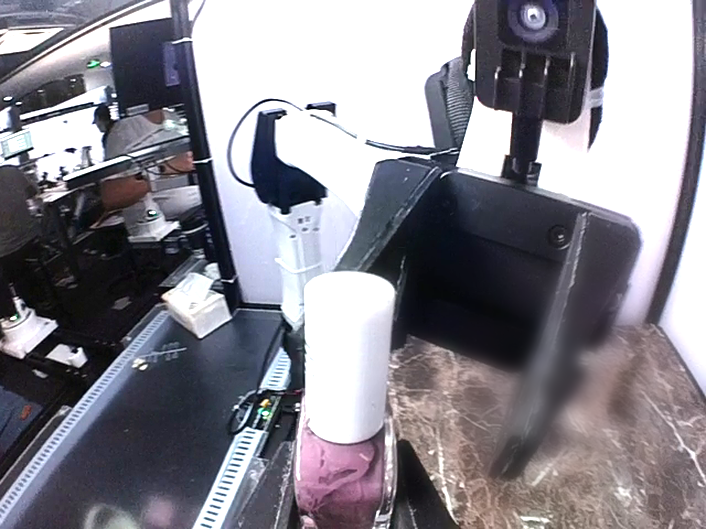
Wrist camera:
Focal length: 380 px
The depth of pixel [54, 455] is 482 millimeters.
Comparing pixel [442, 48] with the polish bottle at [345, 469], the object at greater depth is pixel [442, 48].
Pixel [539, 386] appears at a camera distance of 63 millimeters.
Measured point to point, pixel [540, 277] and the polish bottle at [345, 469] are 96 millimeters apart.
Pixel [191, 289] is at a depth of 806 millimeters.
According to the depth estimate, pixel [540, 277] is 121 millimeters from the camera.
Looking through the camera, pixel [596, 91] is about 100 millimeters away.
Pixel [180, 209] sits 1437 millimeters from the camera.
